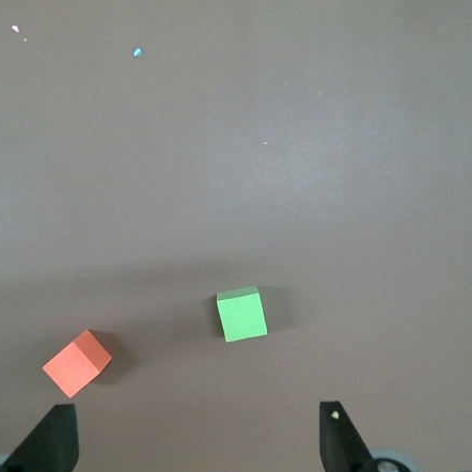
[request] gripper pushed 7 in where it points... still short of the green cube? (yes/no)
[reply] Yes
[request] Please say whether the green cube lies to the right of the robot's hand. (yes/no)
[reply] Yes
